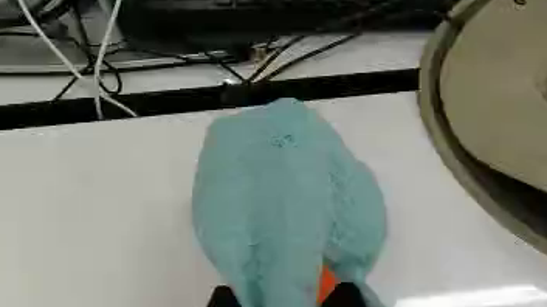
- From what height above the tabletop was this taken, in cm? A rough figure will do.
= 20
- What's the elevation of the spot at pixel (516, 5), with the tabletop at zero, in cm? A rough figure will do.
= 4
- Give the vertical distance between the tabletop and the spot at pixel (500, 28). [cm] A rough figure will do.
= 3
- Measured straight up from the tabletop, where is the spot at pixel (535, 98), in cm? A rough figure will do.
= 2
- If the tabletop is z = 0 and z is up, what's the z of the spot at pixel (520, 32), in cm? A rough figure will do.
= 3
